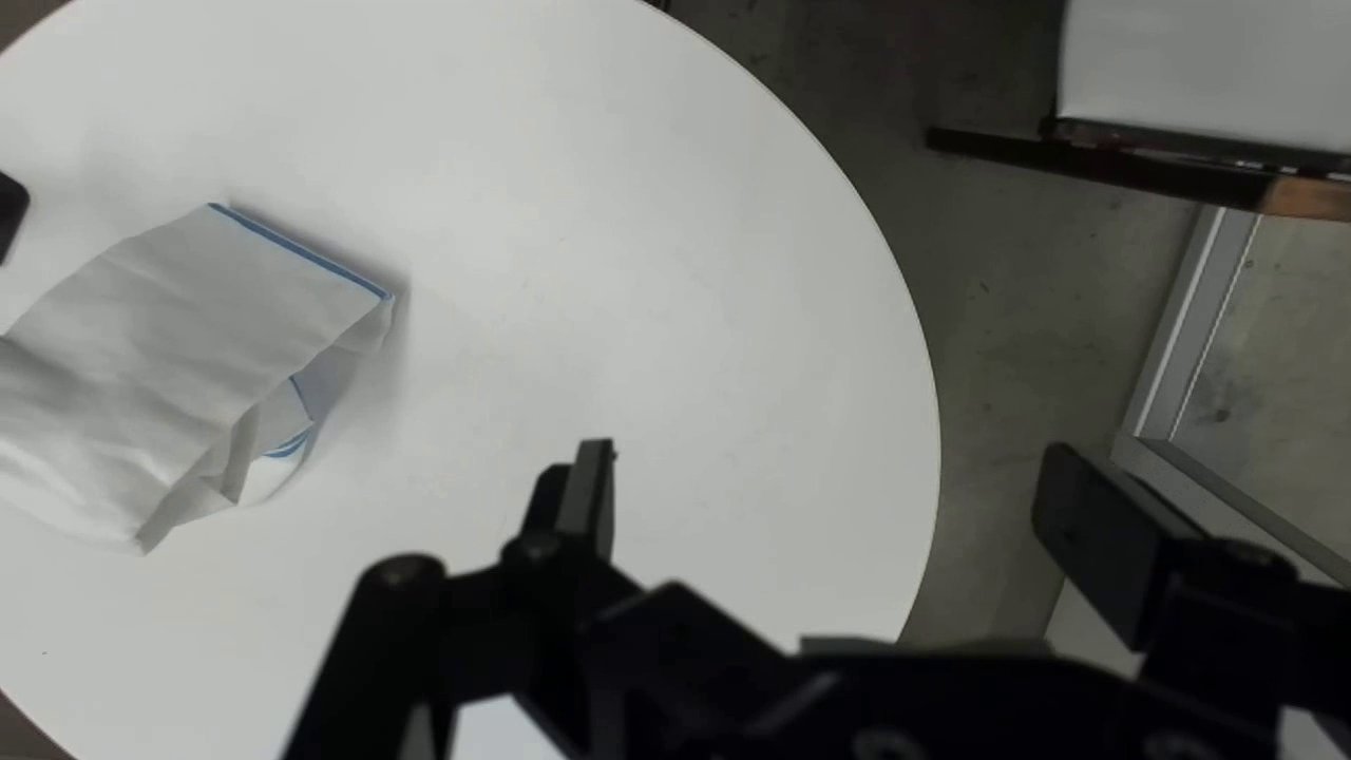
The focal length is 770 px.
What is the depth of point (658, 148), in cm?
56.0
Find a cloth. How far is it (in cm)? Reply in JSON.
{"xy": [178, 337], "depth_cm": 44.9}
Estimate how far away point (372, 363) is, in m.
0.614
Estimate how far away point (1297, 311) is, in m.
1.276
